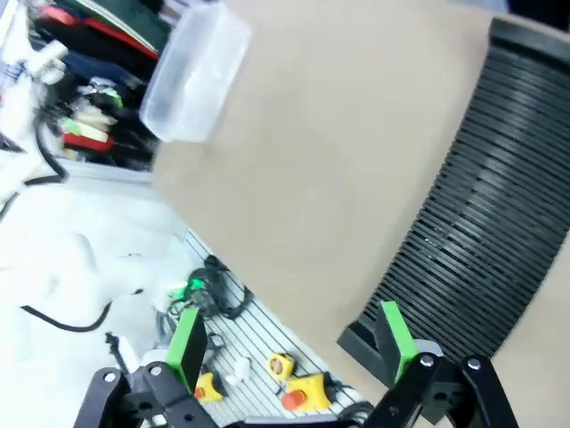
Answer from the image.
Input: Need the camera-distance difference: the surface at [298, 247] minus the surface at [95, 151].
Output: about -123.7 cm
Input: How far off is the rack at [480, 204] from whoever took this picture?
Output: about 32.8 cm
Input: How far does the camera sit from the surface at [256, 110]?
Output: about 62.0 cm
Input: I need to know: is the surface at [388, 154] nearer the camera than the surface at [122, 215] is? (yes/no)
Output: yes
